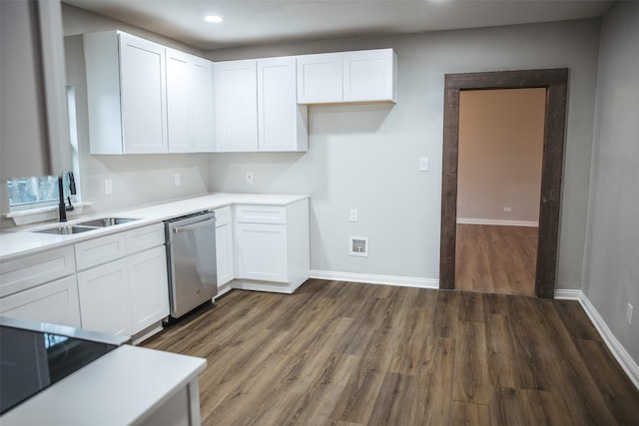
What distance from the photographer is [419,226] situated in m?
4.45

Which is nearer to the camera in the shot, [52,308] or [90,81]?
[52,308]

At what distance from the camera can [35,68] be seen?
17.2 inches

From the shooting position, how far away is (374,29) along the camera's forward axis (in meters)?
4.11

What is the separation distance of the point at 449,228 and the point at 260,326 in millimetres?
1953

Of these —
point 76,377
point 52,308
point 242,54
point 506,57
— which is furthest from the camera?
point 242,54

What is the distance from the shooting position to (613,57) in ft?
11.3

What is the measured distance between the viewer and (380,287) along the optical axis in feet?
14.9

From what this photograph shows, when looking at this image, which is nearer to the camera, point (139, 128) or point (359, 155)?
point (139, 128)

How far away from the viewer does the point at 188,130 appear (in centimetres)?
414

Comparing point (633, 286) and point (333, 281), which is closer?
point (633, 286)

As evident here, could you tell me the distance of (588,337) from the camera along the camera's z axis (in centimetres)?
331

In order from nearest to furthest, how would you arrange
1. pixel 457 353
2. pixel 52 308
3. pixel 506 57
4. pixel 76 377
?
pixel 76 377
pixel 52 308
pixel 457 353
pixel 506 57

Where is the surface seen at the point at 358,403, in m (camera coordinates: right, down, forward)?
(0.21, 1.03, 2.51)

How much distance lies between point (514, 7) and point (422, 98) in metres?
1.07

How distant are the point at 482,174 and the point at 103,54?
6.12 meters

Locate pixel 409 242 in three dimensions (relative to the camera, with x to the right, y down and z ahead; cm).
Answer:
(87, 29, 451)

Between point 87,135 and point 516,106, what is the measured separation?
20.9 feet

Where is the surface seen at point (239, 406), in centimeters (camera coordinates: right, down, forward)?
(-43, 103, 249)

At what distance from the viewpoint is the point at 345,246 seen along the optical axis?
4719mm

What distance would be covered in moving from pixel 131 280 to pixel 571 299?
3.61 meters

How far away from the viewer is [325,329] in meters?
3.51

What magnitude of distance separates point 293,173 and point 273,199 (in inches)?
18.1
